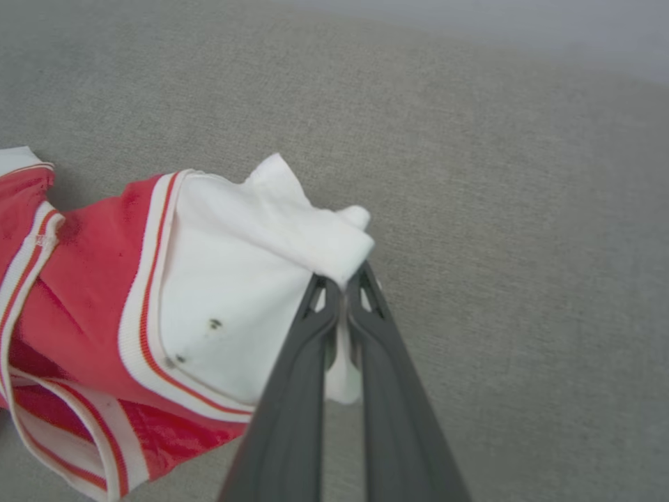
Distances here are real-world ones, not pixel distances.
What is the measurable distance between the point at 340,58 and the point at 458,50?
0.320ft

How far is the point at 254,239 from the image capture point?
4.81 inches

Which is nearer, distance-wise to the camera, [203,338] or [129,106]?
[203,338]

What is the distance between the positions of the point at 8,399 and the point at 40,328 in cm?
3.4

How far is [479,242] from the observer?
0.205m

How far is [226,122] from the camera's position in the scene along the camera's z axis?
0.243m

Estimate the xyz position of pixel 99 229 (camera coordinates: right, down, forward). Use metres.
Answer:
(-0.110, -0.010, 0.159)

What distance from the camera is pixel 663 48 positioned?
0.353 meters

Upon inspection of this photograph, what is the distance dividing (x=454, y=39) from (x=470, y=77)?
0.145 ft

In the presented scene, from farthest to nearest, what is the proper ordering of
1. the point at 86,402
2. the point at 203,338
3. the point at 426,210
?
the point at 426,210 > the point at 86,402 > the point at 203,338

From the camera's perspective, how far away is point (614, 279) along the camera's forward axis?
19.6cm

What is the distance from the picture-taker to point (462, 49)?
27.3cm

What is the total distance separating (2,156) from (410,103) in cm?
28.7

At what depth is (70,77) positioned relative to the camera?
0.879ft

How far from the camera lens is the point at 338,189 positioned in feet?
0.723

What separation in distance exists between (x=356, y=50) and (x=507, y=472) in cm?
30.0

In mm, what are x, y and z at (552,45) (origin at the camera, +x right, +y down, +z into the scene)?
(260, -245, 392)

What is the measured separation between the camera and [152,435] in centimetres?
15.1

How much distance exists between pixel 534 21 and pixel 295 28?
0.936 feet

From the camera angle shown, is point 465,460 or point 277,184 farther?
point 465,460

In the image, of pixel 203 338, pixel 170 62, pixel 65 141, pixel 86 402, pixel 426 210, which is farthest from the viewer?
pixel 170 62

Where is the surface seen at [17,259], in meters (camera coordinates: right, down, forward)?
(-0.148, 0.004, 0.155)

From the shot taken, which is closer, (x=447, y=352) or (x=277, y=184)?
(x=277, y=184)
